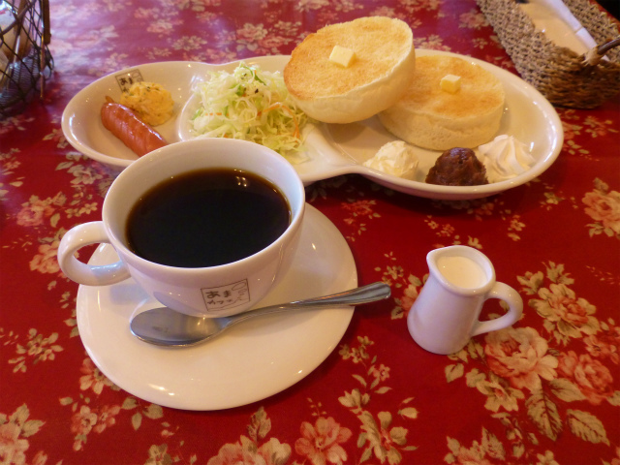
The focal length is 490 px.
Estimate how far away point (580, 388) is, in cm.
24.1
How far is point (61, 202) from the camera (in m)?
0.340
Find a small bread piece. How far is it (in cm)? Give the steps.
Location: (356, 77)
Edges: (291, 95), (413, 44)
Size in the image = sqrt((413 - 291)^2 + (95 - 44)^2) = 132 px
Real size ≈ 9.9 cm
Distance from the camera = focal length * real size / size in the image = 490 * 9.9 / 132 = 36.8 cm
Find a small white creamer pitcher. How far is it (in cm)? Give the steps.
Location: (458, 300)
Edges: (419, 345), (490, 262)
Size in the image = sqrt((490 - 419)^2 + (345 - 262)^2) = 109 px
Real size ≈ 5.2 cm
Distance from the camera = focal length * real size / size in the image = 490 * 5.2 / 109 = 23.4 cm
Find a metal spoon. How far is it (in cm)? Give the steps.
Location: (213, 326)
Edges: (132, 332), (389, 292)
Size in the image = sqrt((389 - 132)^2 + (332 - 292)^2) = 260 px
Real size ≈ 12.5 cm
Distance from the camera = focal length * real size / size in the image = 490 * 12.5 / 260 = 23.6 cm
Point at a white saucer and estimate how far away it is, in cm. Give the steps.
Location: (233, 351)
Edges: (96, 364), (352, 308)
Size in the image = sqrt((352 - 96)^2 + (364 - 308)^2) = 262 px
Real size ≈ 12.3 cm
Distance from the camera = focal length * real size / size in the image = 490 * 12.3 / 262 = 23.0 cm
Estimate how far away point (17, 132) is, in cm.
39.8
